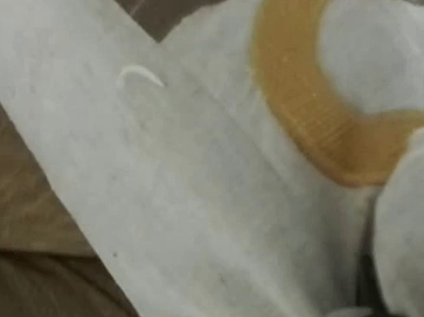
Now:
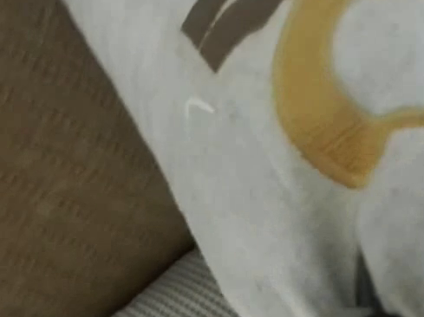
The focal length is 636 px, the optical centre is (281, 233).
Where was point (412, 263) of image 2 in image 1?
moved
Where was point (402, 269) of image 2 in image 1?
moved
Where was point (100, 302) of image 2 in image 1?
out of view
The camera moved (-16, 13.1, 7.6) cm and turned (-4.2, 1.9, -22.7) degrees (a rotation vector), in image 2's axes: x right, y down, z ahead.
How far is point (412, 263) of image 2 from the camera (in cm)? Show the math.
Match in image 1: it moved, so can't triangulate
Depth by eye: about 14.1 cm
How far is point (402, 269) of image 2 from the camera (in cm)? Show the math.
Match in image 1: it moved, so can't triangulate
Depth by eye: about 14.3 cm
